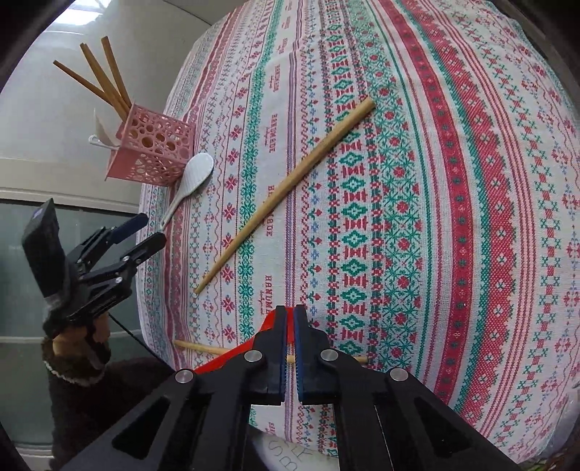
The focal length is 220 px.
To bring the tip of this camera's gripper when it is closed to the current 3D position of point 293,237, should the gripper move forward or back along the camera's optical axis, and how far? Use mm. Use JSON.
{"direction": "forward", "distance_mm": 38}

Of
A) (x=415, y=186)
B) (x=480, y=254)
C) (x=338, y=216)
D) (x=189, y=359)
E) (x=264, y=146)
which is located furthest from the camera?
(x=189, y=359)

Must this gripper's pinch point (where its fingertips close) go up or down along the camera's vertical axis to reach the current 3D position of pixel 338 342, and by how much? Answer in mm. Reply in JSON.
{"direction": "down", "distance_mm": 24}

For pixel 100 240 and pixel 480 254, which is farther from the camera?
pixel 100 240

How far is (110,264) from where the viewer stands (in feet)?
1.22

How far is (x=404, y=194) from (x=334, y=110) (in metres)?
0.09

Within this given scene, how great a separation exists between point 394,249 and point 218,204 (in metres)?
0.18

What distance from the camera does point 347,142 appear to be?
0.468ft

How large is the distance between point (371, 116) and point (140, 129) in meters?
0.25

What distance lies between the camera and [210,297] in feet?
0.74

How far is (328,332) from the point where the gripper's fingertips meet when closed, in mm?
36

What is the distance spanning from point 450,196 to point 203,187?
0.24 metres

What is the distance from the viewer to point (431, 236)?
111 millimetres

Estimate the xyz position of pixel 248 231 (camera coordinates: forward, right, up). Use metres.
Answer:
(0.189, -0.037, 0.020)

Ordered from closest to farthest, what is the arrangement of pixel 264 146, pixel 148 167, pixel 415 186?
pixel 415 186, pixel 264 146, pixel 148 167

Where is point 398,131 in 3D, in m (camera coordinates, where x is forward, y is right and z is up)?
(0.121, 0.072, 0.083)

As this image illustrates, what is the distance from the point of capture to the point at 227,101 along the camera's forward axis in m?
0.23

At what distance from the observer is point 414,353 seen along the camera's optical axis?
0.11 metres

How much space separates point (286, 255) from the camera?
0.17 m

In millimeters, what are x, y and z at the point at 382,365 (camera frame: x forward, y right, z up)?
(124, 59, -72)

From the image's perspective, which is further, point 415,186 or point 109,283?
point 109,283

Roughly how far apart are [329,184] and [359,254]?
5.3 centimetres

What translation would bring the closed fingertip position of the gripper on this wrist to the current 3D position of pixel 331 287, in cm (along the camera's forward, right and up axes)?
(1.9, 2.5, 1.4)

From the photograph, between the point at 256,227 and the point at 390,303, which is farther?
the point at 256,227

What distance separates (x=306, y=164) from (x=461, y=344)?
162mm

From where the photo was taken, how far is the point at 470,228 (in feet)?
0.32

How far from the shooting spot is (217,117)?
239 millimetres
